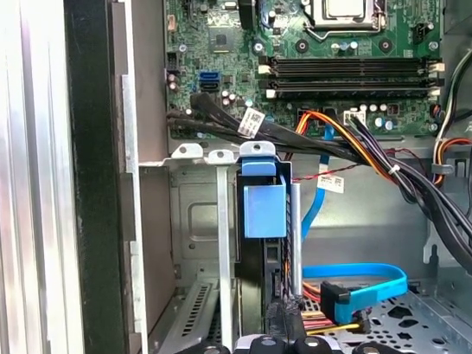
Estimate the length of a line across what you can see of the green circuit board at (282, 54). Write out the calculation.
Physical span ≈ 23.9 cm
Edges: (168, 54), (439, 54)
Apparent span = 439 - 168 = 271 px
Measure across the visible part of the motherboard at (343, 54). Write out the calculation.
Physical span ≈ 24.0 cm
Edges: (167, 54), (439, 54)
Apparent span = 439 - 167 = 272 px
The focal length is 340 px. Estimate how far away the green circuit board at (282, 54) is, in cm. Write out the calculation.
Distance from the camera = focal length × physical span / apparent span = 340 × 23.9 / 271 = 30.0 cm
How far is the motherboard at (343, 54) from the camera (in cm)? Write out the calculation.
Distance from the camera = focal length × physical span / apparent span = 340 × 24.0 / 272 = 30.0 cm
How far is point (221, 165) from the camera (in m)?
0.170
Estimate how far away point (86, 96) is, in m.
0.147
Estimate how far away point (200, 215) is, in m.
0.324
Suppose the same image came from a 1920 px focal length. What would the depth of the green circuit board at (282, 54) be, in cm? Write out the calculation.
Distance from the camera = focal length × physical span / apparent span = 1920 × 23.9 / 271 = 169.3 cm
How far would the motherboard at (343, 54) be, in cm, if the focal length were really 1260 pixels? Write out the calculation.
Distance from the camera = focal length × physical span / apparent span = 1260 × 24.0 / 272 = 111.2 cm
